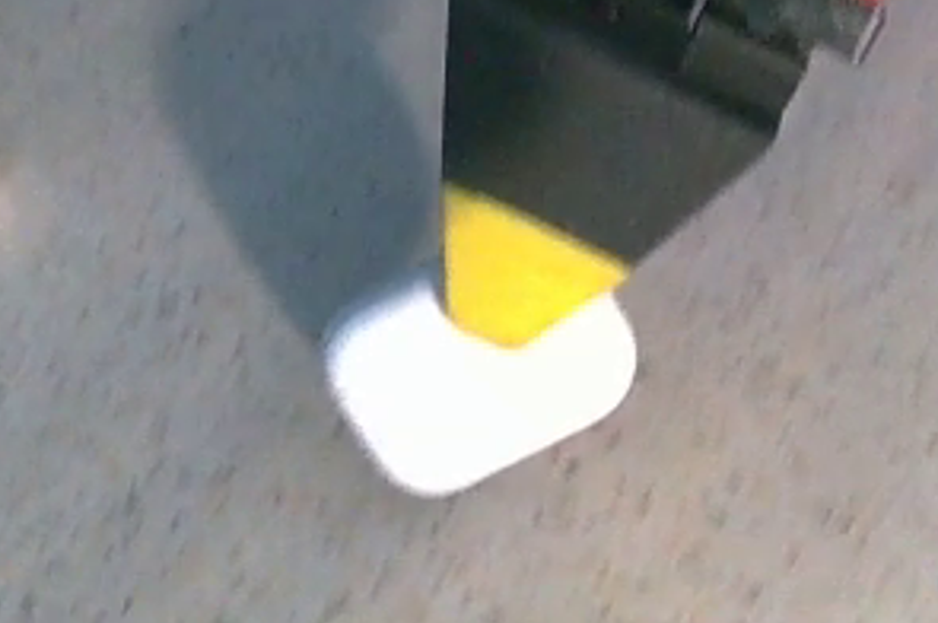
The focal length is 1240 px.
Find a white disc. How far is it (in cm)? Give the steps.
Pixel: (446, 408)
Edge pixels: (354, 426), (613, 297)
Size in the image = √((613 − 354)² + (426 − 297)²) = 289 px
Physical size ≈ 5.7 cm
Distance = focal length × physical size / size in the image = 1240 × 5.7 / 289 = 24.5 cm
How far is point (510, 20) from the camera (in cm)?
20.1
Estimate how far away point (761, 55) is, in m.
0.20
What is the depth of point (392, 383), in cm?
23.9
